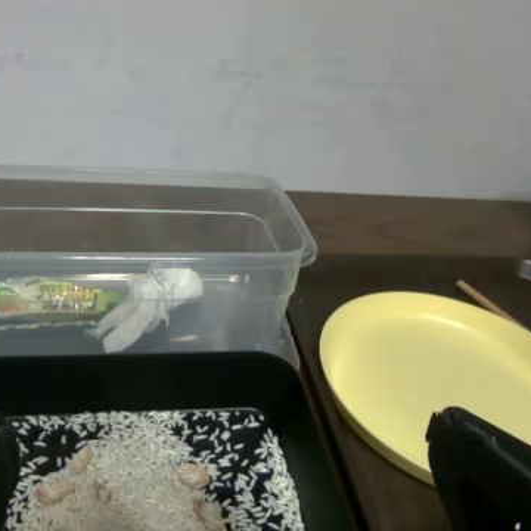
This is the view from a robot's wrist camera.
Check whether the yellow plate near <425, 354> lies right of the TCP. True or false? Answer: True
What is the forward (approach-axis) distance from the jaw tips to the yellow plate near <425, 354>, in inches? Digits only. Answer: 8.8
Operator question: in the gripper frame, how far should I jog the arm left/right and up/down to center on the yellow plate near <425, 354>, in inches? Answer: right 6.1 and down 5.7
